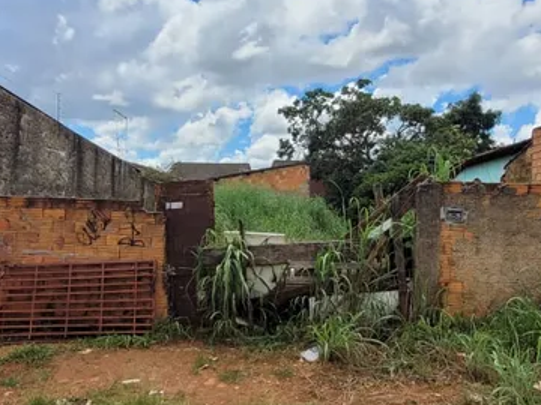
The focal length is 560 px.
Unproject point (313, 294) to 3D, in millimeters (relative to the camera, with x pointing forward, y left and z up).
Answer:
(5533, -426, -919)

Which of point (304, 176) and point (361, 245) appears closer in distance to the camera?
point (361, 245)

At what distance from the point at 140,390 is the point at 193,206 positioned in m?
2.24

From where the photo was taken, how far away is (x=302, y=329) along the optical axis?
537 cm

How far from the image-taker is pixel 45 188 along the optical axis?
911cm

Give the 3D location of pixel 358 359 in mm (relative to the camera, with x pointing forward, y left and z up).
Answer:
(4555, -720, -1288)

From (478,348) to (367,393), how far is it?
1.03m

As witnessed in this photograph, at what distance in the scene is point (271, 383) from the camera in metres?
4.34

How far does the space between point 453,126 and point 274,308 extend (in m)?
21.4

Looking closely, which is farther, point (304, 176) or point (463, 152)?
point (304, 176)

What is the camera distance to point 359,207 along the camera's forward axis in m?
6.26

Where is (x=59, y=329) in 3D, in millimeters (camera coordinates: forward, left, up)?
(5739, 2151, -1300)

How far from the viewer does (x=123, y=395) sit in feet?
13.2

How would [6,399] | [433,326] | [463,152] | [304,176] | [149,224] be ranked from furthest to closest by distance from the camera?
[304,176] → [463,152] → [149,224] → [433,326] → [6,399]

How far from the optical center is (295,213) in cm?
1537

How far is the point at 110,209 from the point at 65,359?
163cm

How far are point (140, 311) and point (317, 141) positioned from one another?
2416 cm

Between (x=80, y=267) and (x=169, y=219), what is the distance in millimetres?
1055

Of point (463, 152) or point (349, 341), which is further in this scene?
point (463, 152)

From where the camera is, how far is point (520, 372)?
377 centimetres

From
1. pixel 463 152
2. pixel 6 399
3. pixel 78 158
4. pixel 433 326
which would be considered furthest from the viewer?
pixel 463 152

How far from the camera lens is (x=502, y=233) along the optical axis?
5.26 m

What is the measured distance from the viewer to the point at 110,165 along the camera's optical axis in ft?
37.4
